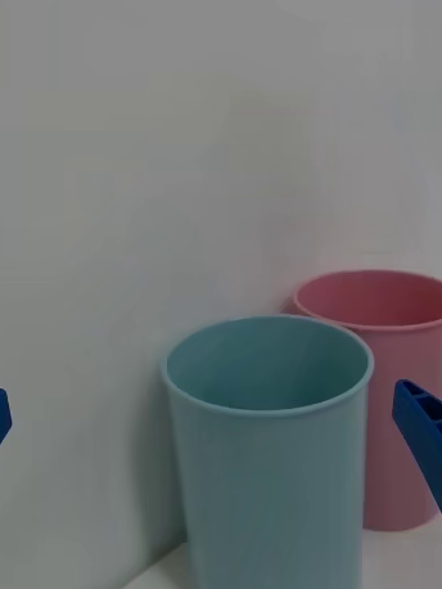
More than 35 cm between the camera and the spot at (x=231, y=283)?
Yes

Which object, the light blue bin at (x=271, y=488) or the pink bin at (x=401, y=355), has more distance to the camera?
The pink bin

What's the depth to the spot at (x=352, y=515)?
40.6 cm

